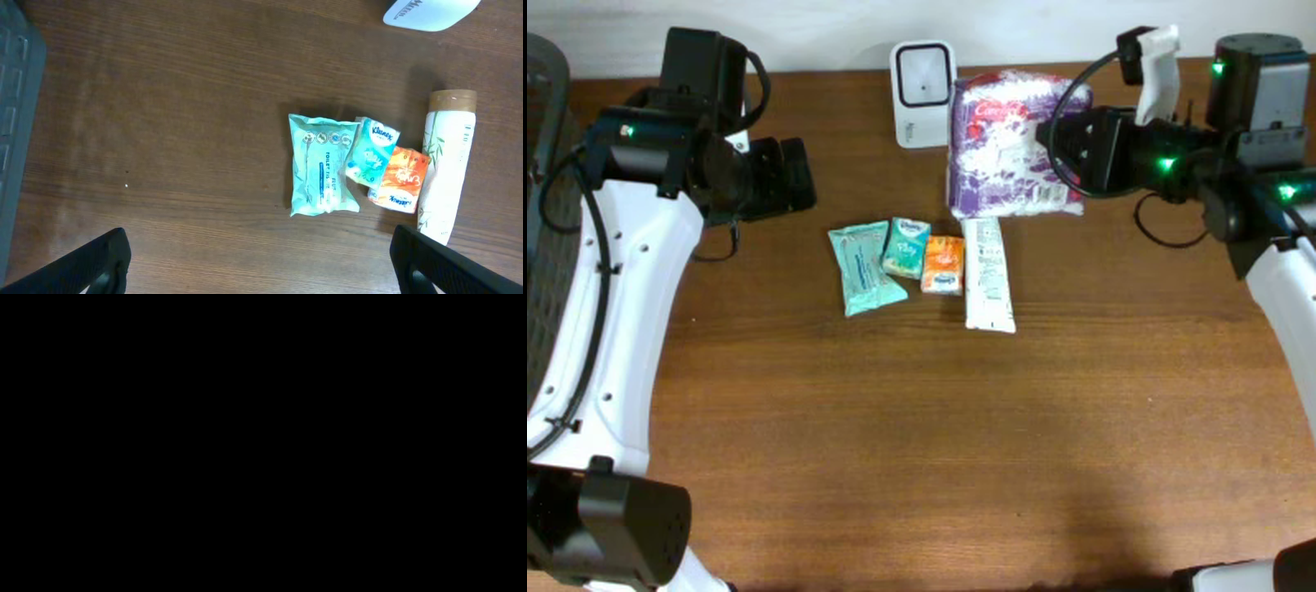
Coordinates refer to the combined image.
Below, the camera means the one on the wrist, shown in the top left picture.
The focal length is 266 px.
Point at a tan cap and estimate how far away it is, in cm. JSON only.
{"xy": [453, 100], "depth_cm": 30.8}
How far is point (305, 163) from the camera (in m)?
0.309
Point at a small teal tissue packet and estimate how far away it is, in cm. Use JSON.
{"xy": [369, 153], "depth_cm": 31.2}
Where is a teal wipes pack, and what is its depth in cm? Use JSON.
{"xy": [323, 175], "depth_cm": 31.0}
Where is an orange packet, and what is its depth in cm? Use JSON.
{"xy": [402, 179], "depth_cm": 32.4}
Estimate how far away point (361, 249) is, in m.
0.348
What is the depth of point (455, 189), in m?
0.314
